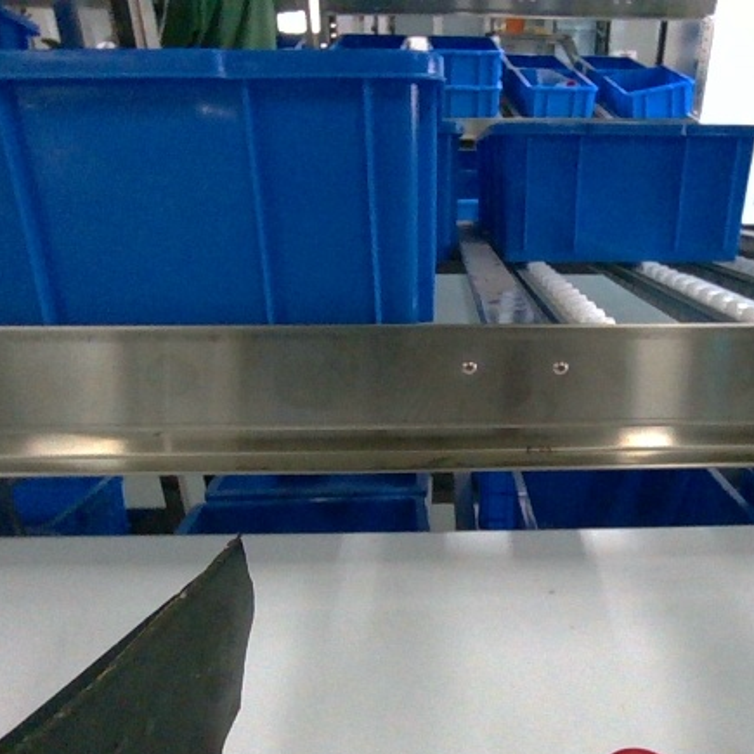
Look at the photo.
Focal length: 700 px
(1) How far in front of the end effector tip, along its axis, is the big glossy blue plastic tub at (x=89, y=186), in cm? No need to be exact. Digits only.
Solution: 34
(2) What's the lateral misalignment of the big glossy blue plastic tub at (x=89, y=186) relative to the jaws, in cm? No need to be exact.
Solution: 22 to the left
